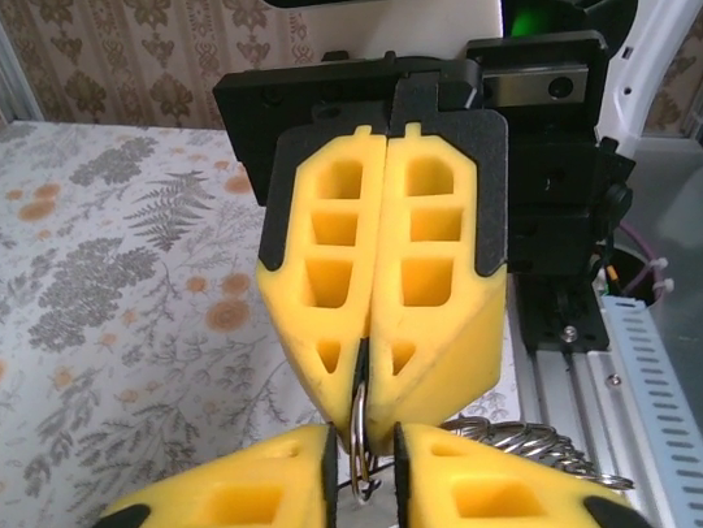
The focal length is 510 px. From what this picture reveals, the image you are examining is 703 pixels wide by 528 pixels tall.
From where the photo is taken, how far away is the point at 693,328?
44.5 centimetres

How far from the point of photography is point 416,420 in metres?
0.097

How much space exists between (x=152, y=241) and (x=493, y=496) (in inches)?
21.05

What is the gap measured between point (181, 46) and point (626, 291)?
652mm

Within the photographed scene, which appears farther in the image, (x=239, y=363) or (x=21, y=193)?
(x=21, y=193)

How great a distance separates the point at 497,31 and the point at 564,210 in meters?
0.053

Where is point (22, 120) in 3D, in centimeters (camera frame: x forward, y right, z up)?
(80.0, -52.2, 22.8)

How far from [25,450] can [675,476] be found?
0.465 m

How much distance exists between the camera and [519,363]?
0.423 m

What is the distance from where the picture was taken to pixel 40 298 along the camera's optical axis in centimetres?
48.7

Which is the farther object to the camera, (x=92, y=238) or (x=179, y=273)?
(x=92, y=238)

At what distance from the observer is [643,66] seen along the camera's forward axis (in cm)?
35.9

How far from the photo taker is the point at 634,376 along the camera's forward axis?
409 millimetres

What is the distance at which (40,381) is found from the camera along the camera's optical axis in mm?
415

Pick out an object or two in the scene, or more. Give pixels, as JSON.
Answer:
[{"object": "keyring", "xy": [528, 442]}]

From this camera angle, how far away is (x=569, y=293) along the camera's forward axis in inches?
18.28

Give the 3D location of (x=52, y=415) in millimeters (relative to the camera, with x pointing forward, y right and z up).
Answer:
(392, -232, -118)

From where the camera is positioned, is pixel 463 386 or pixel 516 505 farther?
pixel 463 386
